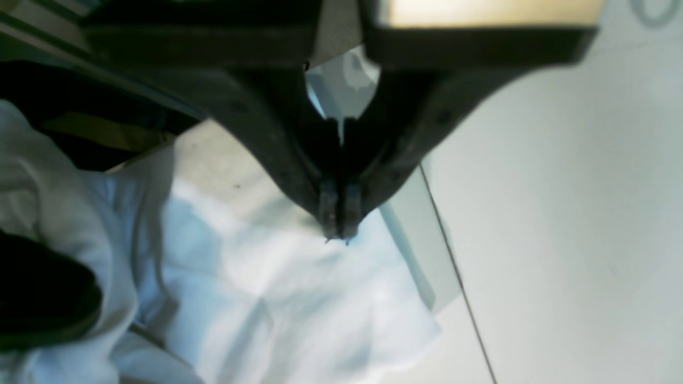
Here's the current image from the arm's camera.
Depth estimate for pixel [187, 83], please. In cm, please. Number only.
5.0

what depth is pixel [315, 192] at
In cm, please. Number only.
9.0

